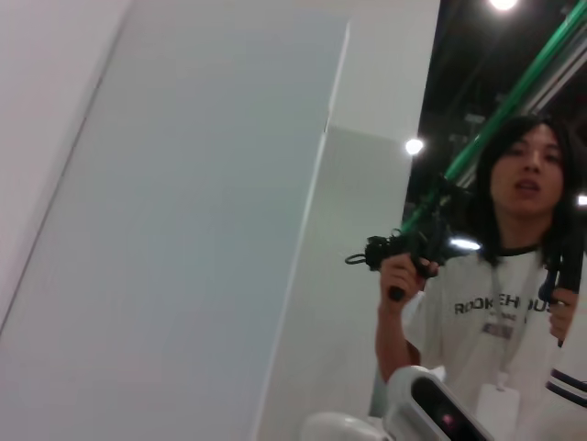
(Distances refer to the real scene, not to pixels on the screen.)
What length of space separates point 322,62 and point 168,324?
50.3 centimetres

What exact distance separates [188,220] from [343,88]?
141.7 centimetres

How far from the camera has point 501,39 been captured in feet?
13.345

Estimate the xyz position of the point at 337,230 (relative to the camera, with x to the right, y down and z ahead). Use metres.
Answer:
(0.173, 0.024, 1.918)

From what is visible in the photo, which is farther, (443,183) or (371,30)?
(371,30)

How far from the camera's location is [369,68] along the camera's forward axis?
7.108ft

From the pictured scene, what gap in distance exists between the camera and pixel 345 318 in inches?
71.03

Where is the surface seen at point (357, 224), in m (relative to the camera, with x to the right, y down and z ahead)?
(0.241, 0.005, 1.930)

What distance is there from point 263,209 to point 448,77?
4154 mm

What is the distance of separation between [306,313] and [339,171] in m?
0.533

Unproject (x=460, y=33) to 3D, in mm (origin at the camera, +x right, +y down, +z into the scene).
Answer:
(1286, -1409, 4188)

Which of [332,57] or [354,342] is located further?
[354,342]

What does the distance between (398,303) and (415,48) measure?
4.878ft

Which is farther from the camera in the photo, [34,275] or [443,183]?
[443,183]

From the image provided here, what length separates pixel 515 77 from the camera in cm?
430.5

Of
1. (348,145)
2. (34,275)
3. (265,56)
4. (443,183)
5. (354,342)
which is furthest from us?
(348,145)

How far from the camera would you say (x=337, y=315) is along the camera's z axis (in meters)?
1.806

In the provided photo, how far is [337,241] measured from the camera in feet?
6.240

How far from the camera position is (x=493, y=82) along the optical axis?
443.8 cm

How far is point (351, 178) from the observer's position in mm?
1993

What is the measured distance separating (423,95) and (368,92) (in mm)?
211

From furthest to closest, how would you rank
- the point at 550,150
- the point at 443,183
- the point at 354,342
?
1. the point at 354,342
2. the point at 443,183
3. the point at 550,150

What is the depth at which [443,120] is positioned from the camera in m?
5.063
